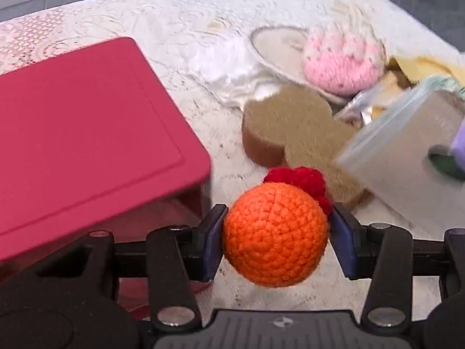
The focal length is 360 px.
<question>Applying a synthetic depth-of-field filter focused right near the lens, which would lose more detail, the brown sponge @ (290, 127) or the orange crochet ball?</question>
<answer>The brown sponge</answer>
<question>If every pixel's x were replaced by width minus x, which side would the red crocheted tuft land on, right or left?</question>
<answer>Left</answer>
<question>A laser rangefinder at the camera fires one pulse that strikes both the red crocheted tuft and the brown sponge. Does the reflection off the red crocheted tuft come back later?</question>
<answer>No</answer>
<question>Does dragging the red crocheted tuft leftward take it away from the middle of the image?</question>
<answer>No</answer>
